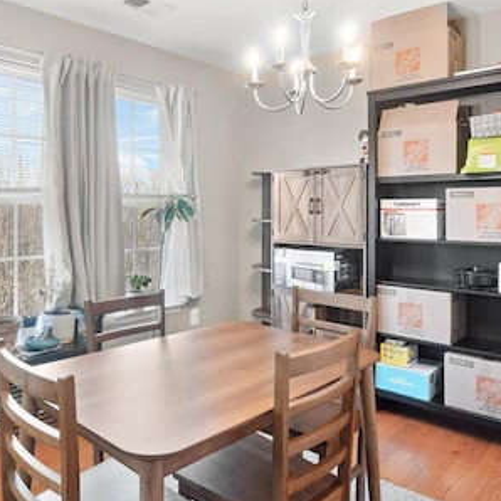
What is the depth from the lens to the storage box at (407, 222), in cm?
319.7
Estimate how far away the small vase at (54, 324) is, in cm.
303.9
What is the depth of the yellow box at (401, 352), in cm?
328.1
